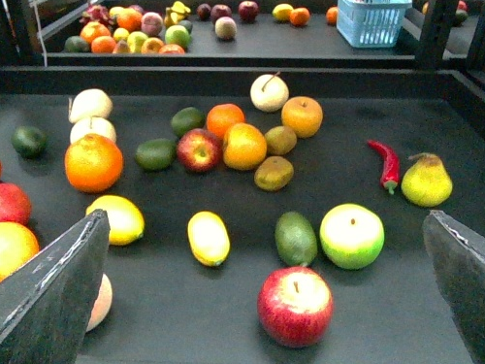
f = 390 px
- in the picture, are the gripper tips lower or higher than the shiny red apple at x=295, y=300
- Higher.
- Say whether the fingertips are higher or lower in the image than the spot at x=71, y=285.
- Higher.
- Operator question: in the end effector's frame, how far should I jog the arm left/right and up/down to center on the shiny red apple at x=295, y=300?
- Right by 63 mm / down by 307 mm.
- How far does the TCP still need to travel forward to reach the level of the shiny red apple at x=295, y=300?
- Roughly 209 mm.
